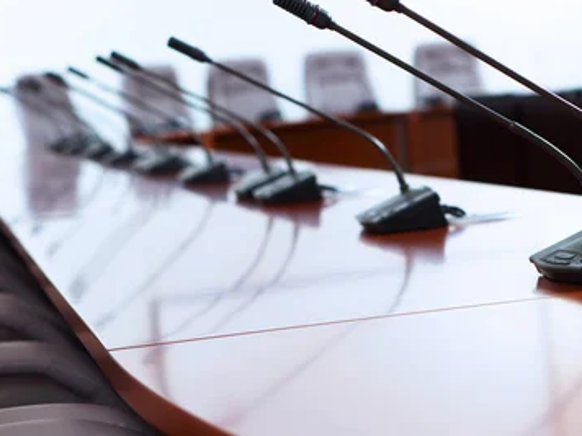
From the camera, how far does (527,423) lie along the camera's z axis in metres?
0.97

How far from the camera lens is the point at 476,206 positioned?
2.50 meters

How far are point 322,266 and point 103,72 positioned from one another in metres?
8.61

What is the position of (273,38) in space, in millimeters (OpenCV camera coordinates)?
(-141, -1484, 10351)

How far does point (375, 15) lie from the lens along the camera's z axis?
33.7 ft

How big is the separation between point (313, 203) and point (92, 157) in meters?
3.38

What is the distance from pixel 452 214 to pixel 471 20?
8.64 meters

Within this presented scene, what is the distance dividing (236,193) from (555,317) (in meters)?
1.92

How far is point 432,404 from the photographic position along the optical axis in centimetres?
106

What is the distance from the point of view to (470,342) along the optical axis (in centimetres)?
129

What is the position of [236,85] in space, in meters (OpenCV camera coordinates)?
(-0.41, -1.00, 9.48)

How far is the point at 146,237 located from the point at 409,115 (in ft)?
19.1

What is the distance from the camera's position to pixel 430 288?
1.64 metres

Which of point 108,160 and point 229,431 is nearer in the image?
point 229,431

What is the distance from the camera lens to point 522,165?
13.6 ft

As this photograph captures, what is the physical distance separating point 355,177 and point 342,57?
6360 mm

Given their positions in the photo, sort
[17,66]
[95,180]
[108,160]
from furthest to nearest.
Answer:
1. [17,66]
2. [108,160]
3. [95,180]

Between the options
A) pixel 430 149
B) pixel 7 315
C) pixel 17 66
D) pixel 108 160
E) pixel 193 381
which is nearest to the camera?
pixel 193 381

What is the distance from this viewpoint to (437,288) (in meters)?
1.63

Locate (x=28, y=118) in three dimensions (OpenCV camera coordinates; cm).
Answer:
(-186, -71, 892)

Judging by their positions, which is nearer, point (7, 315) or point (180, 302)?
point (180, 302)

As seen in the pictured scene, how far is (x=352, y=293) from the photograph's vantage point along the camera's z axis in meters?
1.65

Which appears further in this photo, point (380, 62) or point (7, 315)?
point (380, 62)
